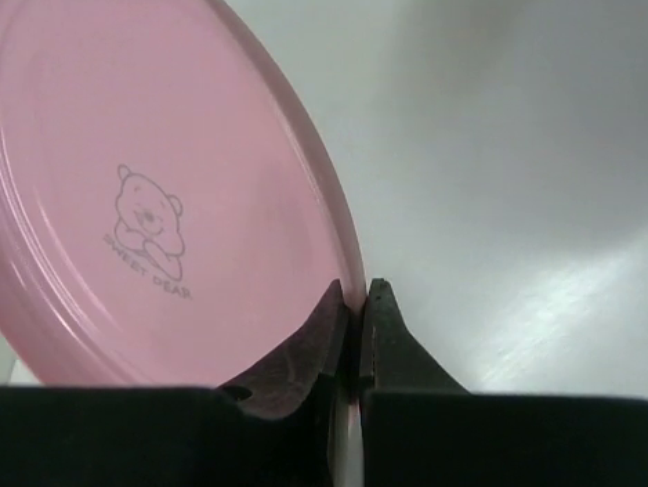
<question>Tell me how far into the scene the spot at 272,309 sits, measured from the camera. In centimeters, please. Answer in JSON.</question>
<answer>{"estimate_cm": 17.3}</answer>
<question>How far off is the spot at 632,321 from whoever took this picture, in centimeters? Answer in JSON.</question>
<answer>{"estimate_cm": 30.5}</answer>
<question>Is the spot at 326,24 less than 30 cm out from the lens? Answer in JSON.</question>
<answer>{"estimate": false}</answer>
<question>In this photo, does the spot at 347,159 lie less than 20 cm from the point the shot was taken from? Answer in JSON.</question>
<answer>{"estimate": false}</answer>
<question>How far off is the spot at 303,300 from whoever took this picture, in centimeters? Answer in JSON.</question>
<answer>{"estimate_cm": 16.3}</answer>
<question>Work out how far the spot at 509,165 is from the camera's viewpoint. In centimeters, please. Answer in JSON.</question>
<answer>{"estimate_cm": 34.0}</answer>
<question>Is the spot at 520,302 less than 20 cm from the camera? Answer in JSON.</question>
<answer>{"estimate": false}</answer>
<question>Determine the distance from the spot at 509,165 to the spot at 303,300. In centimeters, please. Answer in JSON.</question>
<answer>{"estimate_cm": 22.7}</answer>
